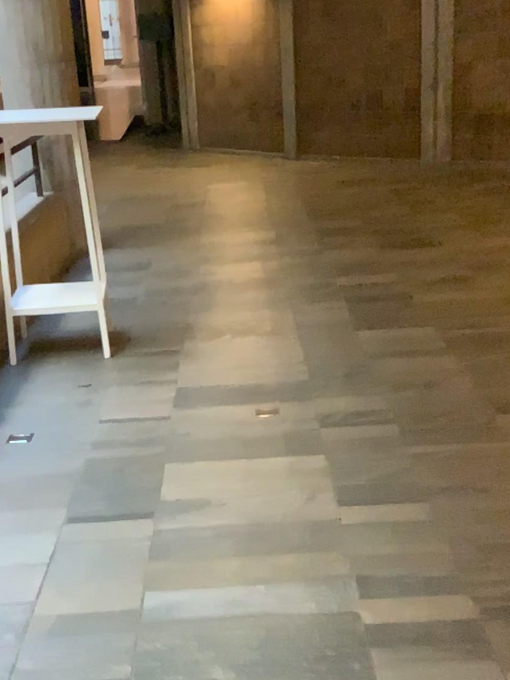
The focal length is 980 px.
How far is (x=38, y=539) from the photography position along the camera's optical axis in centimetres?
312

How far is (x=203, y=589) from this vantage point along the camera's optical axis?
2797 millimetres

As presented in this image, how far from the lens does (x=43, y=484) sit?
3506 mm

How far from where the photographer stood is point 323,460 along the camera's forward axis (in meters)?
3.57

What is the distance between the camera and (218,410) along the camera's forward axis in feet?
13.4

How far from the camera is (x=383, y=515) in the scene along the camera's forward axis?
124 inches

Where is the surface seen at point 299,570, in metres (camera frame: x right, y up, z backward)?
(0.13, -0.68, -2.87)

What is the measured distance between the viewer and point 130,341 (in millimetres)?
4983

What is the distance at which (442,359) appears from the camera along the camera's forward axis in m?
4.52

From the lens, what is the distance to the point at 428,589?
2.73m

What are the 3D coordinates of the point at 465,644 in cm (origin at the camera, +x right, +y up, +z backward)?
(53, -77, -248)
